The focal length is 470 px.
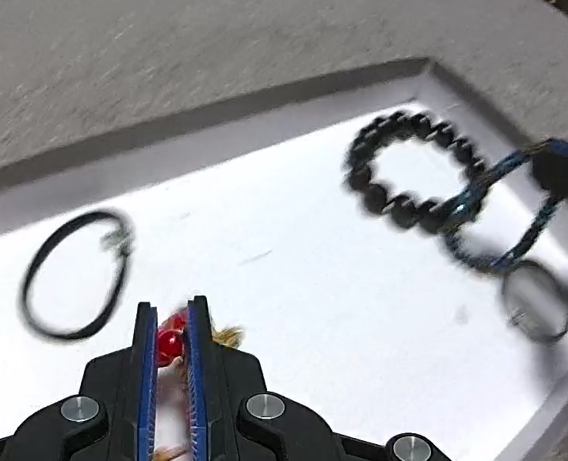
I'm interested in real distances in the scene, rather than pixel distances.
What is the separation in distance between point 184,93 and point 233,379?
0.206m

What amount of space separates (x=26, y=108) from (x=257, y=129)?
0.129m

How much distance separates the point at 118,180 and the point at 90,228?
0.97 inches

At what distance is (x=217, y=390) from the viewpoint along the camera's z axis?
0.083 m

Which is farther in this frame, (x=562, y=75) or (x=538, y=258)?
(x=562, y=75)

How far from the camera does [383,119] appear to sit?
25.9 centimetres

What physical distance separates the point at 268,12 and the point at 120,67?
14.1 centimetres

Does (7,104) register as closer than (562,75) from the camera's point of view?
Yes

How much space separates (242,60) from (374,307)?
18.2 centimetres

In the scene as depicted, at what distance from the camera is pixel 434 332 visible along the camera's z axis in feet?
0.638

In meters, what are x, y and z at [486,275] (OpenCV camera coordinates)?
(0.102, 0.023, 0.221)

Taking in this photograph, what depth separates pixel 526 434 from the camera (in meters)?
0.171

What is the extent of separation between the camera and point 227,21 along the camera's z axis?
0.322 metres

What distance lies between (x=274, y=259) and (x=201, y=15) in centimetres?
21.8

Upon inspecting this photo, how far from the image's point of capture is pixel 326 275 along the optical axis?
20.1 centimetres

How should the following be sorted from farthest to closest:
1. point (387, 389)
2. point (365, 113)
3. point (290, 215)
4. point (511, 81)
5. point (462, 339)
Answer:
point (511, 81), point (365, 113), point (290, 215), point (462, 339), point (387, 389)

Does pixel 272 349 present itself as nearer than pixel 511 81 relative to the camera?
Yes

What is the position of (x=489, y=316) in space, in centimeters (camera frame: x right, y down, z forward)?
(9.8, 4.0, 20.6)

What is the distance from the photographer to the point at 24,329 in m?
0.154

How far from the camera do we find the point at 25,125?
219 millimetres

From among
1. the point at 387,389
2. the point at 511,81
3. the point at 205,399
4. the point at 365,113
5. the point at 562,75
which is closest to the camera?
the point at 205,399

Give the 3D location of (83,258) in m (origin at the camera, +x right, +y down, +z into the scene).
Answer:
(-0.080, 0.012, 0.178)

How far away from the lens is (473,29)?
1.344 ft
